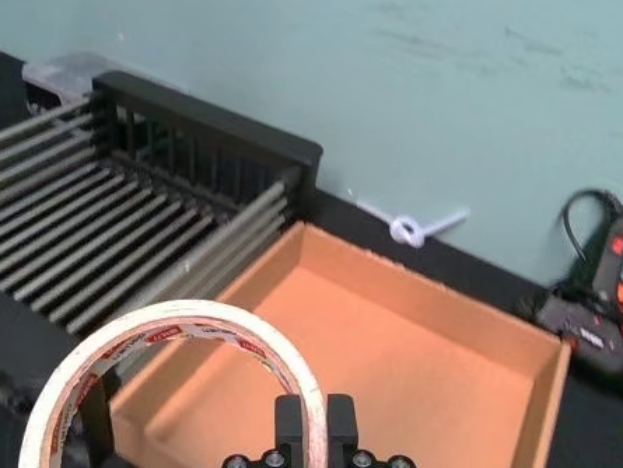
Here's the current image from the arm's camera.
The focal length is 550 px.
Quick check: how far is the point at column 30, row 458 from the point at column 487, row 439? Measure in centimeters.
26.1 cm
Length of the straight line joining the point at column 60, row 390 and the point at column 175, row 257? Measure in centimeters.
25.1 cm
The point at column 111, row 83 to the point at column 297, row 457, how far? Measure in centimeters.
39.5 cm
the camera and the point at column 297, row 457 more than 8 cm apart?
yes
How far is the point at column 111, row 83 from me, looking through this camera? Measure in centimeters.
46.0 cm
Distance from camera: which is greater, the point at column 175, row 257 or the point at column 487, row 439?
the point at column 175, row 257
